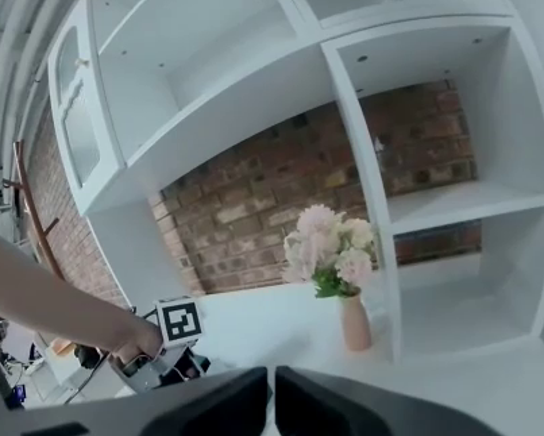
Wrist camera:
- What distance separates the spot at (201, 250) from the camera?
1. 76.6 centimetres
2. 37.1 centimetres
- 1
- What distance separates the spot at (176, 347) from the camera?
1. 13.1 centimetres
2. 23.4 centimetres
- 2
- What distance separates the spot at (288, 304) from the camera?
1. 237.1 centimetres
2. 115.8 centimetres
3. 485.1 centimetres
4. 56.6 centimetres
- 4
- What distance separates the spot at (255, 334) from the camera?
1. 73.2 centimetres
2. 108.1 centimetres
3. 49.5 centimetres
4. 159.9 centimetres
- 3
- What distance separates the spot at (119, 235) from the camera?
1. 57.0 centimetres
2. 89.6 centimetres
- 1
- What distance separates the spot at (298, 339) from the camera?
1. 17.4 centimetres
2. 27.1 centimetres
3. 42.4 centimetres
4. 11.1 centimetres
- 3
